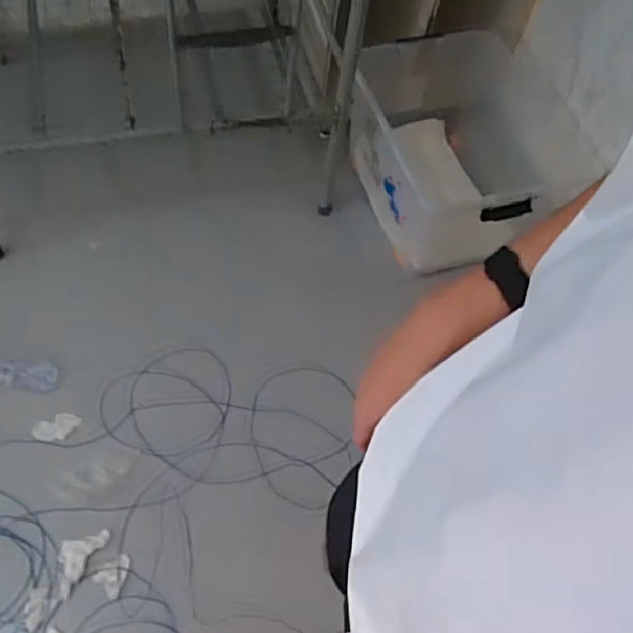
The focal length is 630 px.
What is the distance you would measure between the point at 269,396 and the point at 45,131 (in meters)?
0.937

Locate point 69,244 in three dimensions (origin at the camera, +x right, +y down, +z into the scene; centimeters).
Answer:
(-80.0, -23.2, 198.8)

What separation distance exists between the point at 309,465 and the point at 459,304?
1.145 m

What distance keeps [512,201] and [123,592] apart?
1364 millimetres

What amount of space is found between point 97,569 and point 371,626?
117.7 centimetres

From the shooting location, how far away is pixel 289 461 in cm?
161.5

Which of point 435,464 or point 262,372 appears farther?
point 262,372

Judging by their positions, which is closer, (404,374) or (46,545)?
(404,374)

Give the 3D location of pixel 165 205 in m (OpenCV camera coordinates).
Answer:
(-0.485, -0.356, 1.994)

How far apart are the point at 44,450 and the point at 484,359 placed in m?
1.394

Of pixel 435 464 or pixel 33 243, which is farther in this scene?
pixel 33 243

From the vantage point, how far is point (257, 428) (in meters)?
1.662

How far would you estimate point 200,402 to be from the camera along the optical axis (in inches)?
66.42

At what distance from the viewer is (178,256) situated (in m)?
2.163

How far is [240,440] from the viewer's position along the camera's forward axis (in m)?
1.640

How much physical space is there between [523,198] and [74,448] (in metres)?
1.337

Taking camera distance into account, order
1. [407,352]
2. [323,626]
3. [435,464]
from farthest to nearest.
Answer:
[323,626], [407,352], [435,464]

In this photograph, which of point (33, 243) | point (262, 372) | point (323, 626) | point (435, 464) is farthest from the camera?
point (33, 243)

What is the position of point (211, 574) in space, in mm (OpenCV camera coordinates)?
(-248, 607, 1461)

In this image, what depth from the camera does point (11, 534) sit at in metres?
1.439

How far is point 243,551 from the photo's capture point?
4.931 ft

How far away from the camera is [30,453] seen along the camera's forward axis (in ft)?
5.106

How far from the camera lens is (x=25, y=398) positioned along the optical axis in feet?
5.330
